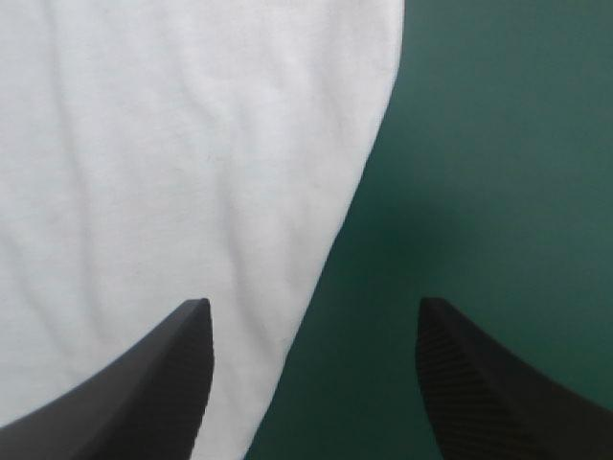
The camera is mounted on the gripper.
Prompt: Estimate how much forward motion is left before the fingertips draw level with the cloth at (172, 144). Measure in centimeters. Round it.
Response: 8 centimeters.

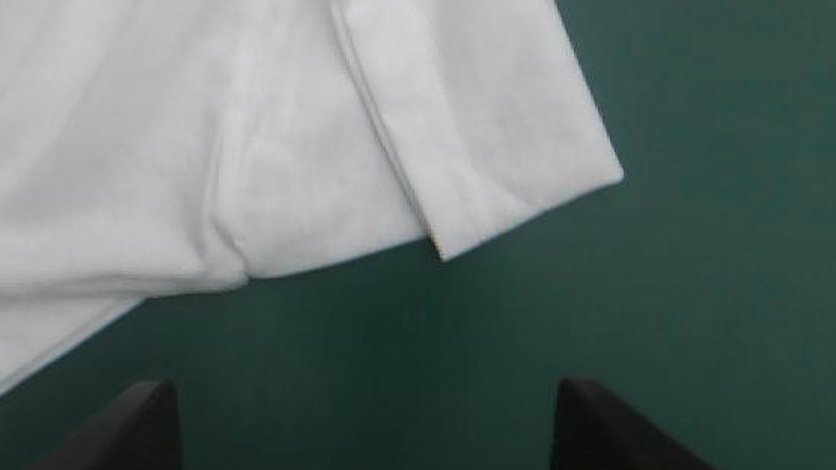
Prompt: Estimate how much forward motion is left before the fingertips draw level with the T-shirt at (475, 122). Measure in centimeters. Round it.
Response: 14 centimeters.

